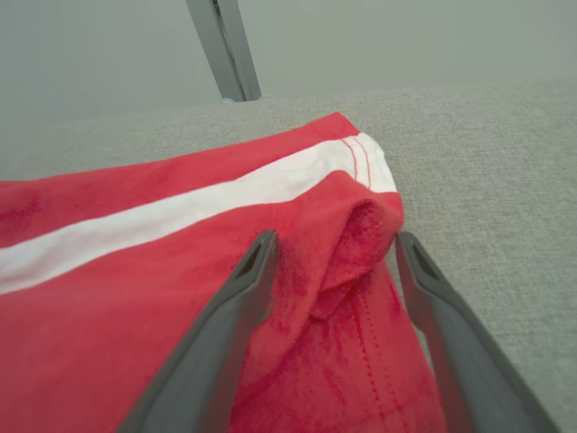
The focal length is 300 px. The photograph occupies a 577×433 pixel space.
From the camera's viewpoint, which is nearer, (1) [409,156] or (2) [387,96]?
(1) [409,156]

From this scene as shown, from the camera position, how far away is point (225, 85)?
0.548 meters

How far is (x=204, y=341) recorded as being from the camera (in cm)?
6.8

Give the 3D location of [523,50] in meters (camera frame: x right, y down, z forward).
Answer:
(0.384, -0.275, 0.435)

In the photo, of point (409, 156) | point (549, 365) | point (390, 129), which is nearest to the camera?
point (549, 365)

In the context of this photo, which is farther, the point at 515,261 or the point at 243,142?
the point at 243,142

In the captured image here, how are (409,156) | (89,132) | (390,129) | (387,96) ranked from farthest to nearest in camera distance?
1. (89,132)
2. (387,96)
3. (390,129)
4. (409,156)

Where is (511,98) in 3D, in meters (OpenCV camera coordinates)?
(0.160, -0.085, 0.193)

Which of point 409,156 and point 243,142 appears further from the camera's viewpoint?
point 243,142

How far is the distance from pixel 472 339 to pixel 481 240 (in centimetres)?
7.4

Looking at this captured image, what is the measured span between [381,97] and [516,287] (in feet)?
0.559

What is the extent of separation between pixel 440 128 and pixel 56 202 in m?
0.224

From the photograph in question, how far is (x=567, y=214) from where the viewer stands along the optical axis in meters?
0.119

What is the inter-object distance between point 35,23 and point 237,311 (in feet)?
2.189

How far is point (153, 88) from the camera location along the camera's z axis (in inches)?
22.18

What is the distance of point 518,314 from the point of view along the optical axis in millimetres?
96

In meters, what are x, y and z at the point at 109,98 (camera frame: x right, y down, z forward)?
(-0.330, -0.219, 0.586)

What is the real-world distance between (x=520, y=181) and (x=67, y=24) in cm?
65.9

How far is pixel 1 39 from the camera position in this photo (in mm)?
524

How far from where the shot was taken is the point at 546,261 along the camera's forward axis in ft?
0.350

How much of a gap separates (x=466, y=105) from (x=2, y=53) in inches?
28.98

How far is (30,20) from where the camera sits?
19.63 inches

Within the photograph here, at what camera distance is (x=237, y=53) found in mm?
506
